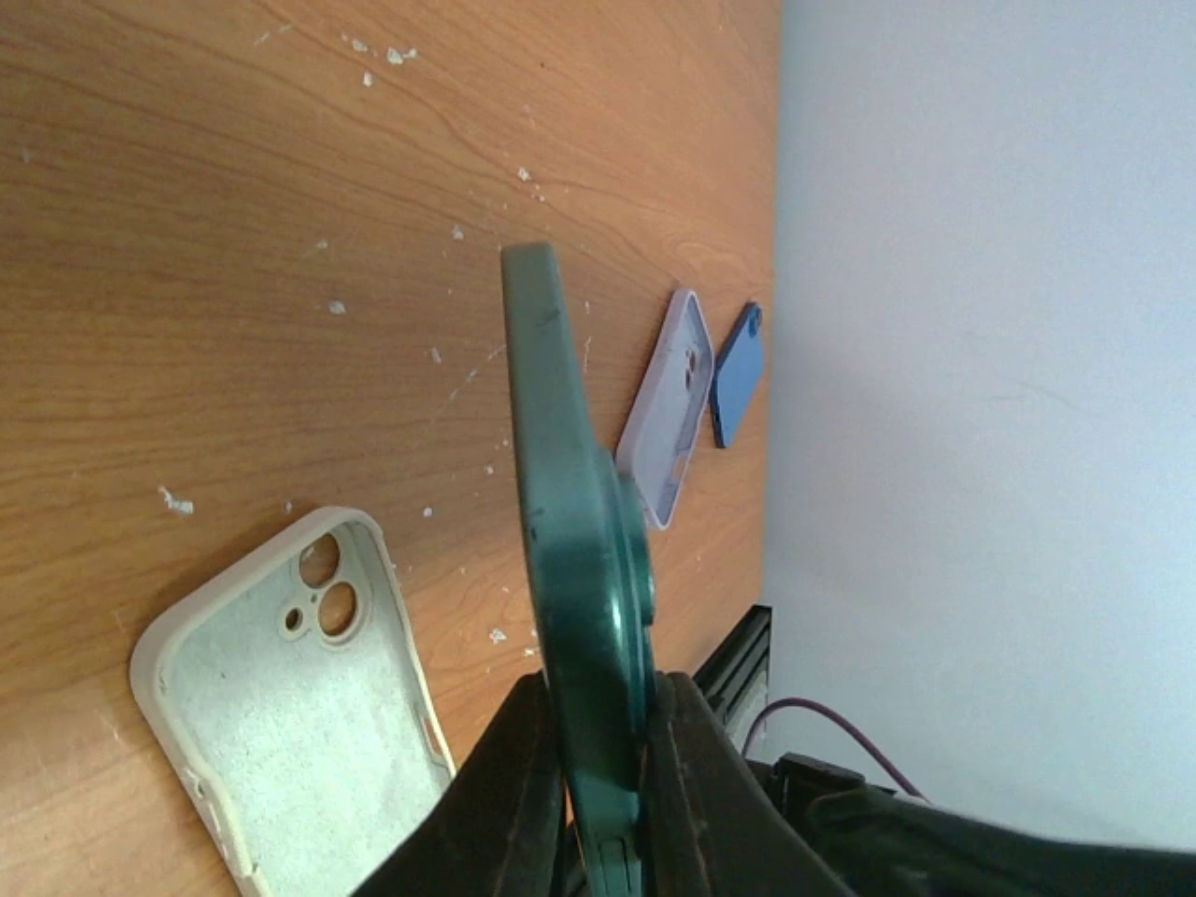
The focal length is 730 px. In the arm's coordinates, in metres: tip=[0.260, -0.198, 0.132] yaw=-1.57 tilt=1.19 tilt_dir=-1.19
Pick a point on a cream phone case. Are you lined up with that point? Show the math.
Cream phone case: at (299, 701)
Spot straight below the gripper: (35, 605)
Gap right in the picture ≈ 0.065 m
Gap up in the picture ≈ -0.046 m
Picture right, in the arm's axes = (cos(yaw), sin(yaw)) = (cos(-1.57), sin(-1.57)) = (0.001, -1.000)
Picture up, in the arm's axes = (-sin(yaw), cos(yaw)) = (1.000, 0.001)
Move = gap right * picture right + gap up * picture up = 0.065 * (0.001, -1.000) + (-0.046) * (1.000, 0.001) = (-0.046, -0.065) m
Goal = tip + move = (0.260, -0.198) + (-0.046, -0.065) = (0.214, -0.263) m
Distance to move = sqrt((-0.046)^2 + (-0.065)^2) = 0.080 m
Lined up (within 0.02 m)? 0.080 >= 0.02, so no
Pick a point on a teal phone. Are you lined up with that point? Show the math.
Teal phone: at (570, 505)
Spot straight below the gripper: (35, 605)
Gap right in the picture ≈ -0.024 m, after correcting for the viewing angle (in raw pixels, the point is right of the landing spot)
Gap up in the picture ≈ 0.032 m
Picture right, in the arm's axes = (cos(yaw), sin(yaw)) = (cos(-1.57), sin(-1.57)) = (0.001, -1.000)
Picture up, in the arm's axes = (-sin(yaw), cos(yaw)) = (1.000, 0.001)
Move = gap right * picture right + gap up * picture up = -0.024 * (0.001, -1.000) + 0.032 * (1.000, 0.001) = (0.032, 0.024) m
Goal = tip + move = (0.260, -0.198) + (0.032, 0.024) = (0.292, -0.174) m
Distance to move = sqrt(0.032^2 + 0.024^2) = 0.040 m
Lined up (within 0.02 m)? 0.040 >= 0.02, so no
